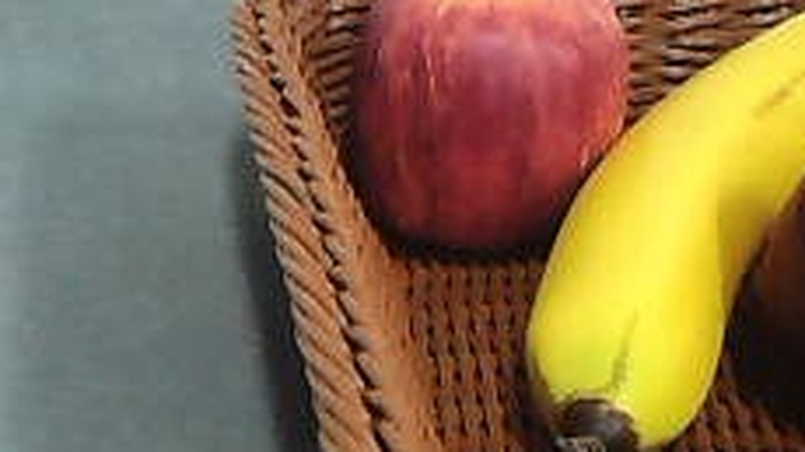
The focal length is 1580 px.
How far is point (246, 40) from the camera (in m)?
0.408
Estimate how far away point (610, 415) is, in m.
0.307
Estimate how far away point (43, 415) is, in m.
0.361
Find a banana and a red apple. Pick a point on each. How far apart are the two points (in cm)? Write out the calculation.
Banana: pixel (670, 218), depth ≈ 35.3 cm
Red apple: pixel (488, 89), depth ≈ 37.7 cm
Gap in the image plane ≈ 4.9 cm
Depth gap = 37.7 − 35.3 = 2.4 cm
Distance = √(gap in the image plane² + depth gap²) = √(4.9² + 2.4²) = 5.5 cm
